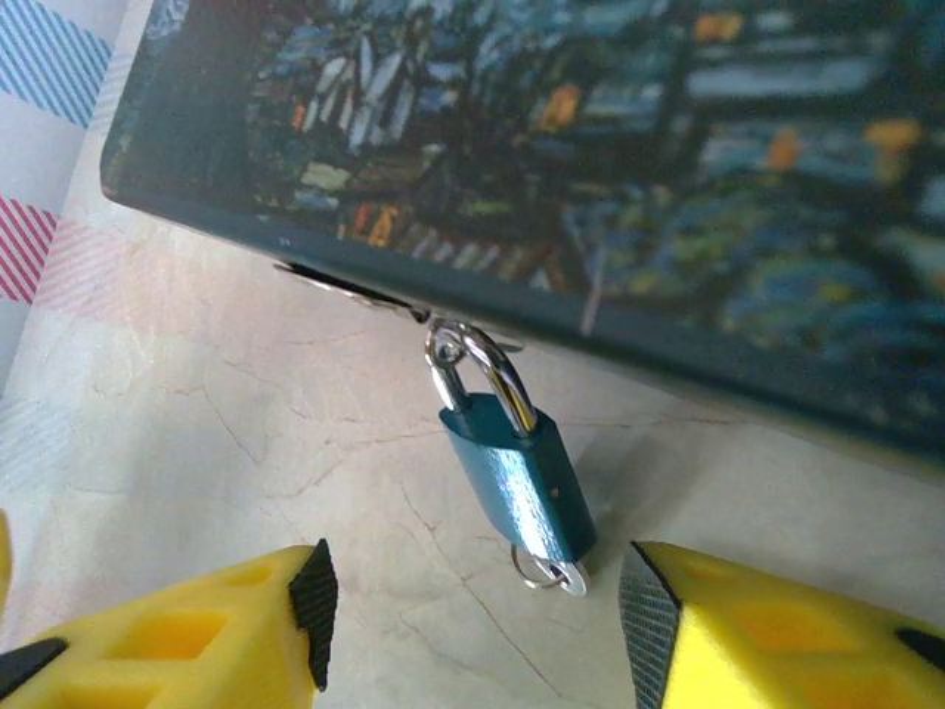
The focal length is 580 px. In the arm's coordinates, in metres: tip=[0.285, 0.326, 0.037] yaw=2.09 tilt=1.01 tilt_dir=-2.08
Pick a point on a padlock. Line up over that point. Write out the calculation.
Padlock: at (507, 443)
Where the gripper would land: (559, 573)
Gap right in the picture ≈ 0.011 m (measured in the arm's xy plane; from this camera angle, the point appears left of the landing spot)
Gap up in the picture ≈ 0.019 m
Picture right, in the arm's axes = (cos(yaw), sin(yaw)) = (cos(2.09), sin(2.09)) = (-0.496, 0.868)
Picture up, in the arm's axes = (-sin(yaw), cos(yaw)) = (-0.868, -0.496)
Move = gap right × picture right + gap up × picture up = 0.011 × (-0.496, 0.868) + 0.019 × (-0.868, -0.496) = (-0.022, 0.000) m
New position = tip + move = (0.285, 0.326) + (-0.022, 0.000) = (0.263, 0.326) m
Distance to move = √((-0.022)² + 0.000²) = 0.022 m
Lined up already (within 0.02 m)? 0.022 ≥ 0.02, so no
